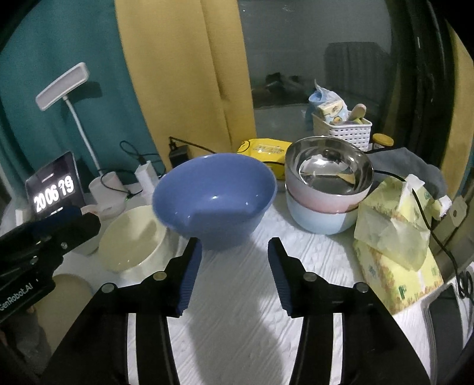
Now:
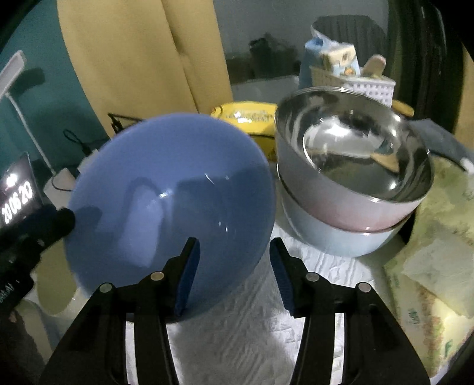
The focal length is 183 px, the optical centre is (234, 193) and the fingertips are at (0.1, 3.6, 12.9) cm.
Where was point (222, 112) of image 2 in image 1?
[250, 145]
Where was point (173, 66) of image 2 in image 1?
[216, 107]
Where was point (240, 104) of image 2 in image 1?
[262, 140]
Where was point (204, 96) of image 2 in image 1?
[236, 130]
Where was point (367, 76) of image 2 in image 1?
[350, 121]
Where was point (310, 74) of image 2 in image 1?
[312, 118]
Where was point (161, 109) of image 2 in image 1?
[204, 136]
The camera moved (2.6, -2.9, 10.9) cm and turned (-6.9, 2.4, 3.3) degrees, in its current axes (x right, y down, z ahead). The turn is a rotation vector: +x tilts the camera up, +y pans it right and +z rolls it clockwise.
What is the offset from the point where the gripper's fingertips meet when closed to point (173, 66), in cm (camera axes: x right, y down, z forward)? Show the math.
Same point in image 1: (216, 107)
Lens distortion: too large to triangulate
Estimated depth ≈ 19.2 cm
Right of the camera ≈ -8.3 cm
Down from the camera ≈ -17.2 cm
From the fingertips = (right, down, depth) − fingertips = (-8.3, -17.2, 19.2) − (0.1, 3.6, 12.9) = (-8.4, -20.8, 6.3) cm
Would the fingertips close on that exact spot? no
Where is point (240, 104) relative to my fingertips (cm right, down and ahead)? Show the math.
Same point in image 1: (262, 140)
Lens distortion: too large to triangulate
Estimated depth ≈ 23.1 cm
Right of the camera ≈ 0.8 cm
Down from the camera ≈ -12.2 cm
From the fingertips = (right, down, depth) − fingertips = (0.8, -12.2, 23.1) − (0.1, 3.6, 12.9) = (0.7, -15.8, 10.2) cm
Would the fingertips close on that exact spot? no
